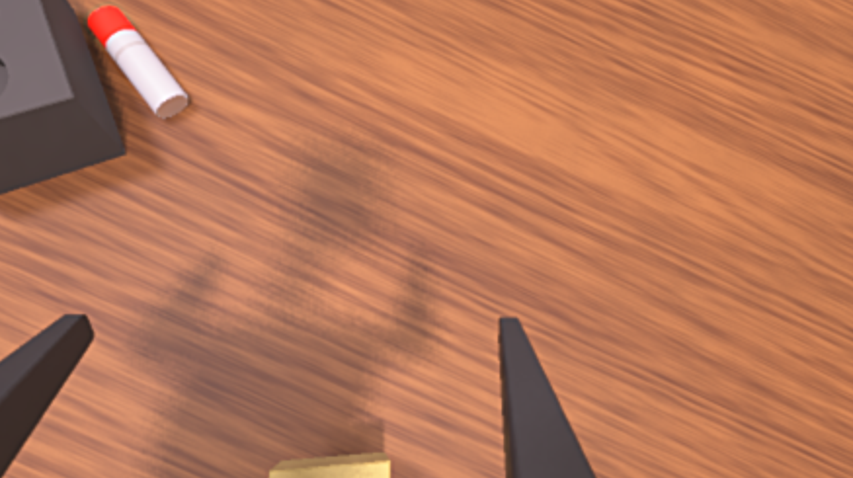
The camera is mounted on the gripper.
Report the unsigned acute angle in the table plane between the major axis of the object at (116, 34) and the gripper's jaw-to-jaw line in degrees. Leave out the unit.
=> 49
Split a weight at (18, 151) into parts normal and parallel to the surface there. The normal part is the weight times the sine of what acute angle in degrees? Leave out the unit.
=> 0
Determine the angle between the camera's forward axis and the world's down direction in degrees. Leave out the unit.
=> 16
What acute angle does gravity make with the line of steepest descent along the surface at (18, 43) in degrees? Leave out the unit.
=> 90
